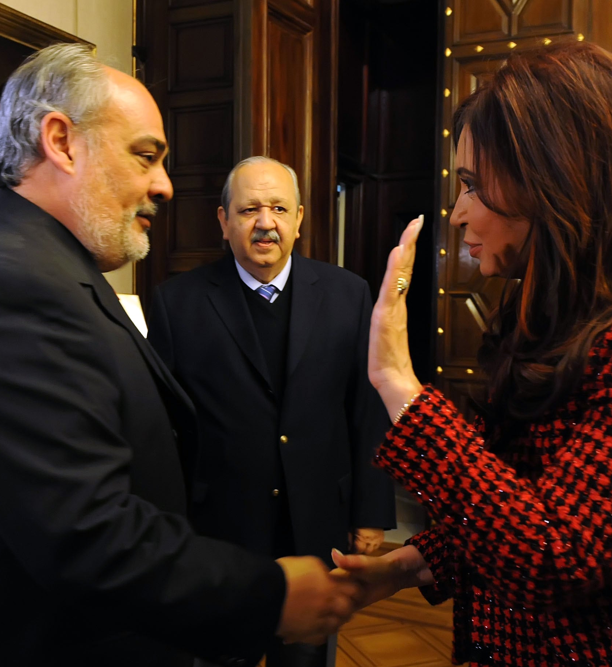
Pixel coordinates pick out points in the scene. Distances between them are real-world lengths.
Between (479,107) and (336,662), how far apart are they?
2.93 metres

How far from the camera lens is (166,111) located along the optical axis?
4741 millimetres

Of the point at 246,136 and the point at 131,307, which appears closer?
the point at 131,307

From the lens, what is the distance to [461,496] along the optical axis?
1.07 m

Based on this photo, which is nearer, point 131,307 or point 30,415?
point 30,415

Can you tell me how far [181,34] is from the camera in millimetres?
4676

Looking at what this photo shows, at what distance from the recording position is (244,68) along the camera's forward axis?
171 inches

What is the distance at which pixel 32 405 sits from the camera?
1.12 m

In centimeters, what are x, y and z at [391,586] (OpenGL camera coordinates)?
(18, -53, -156)

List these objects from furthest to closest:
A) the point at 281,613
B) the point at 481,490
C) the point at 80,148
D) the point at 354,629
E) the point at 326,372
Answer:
the point at 354,629 > the point at 326,372 > the point at 80,148 > the point at 281,613 > the point at 481,490

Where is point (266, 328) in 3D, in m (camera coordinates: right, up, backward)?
(-0.14, 0.02, -2.71)

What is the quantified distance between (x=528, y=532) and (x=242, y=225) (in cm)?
201

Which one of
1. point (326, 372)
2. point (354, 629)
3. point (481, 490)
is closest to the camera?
point (481, 490)

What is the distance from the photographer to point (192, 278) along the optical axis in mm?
2809

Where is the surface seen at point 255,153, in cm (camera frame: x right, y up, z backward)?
(-30, 107, -441)

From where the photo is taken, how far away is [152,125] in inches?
65.2

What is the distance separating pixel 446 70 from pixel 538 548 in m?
4.29

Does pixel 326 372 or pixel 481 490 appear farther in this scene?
pixel 326 372

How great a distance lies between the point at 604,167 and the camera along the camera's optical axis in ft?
3.77

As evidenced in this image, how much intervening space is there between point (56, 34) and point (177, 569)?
359cm

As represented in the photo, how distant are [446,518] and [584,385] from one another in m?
0.28

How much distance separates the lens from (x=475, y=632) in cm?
125

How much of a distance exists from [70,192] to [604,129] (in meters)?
1.02
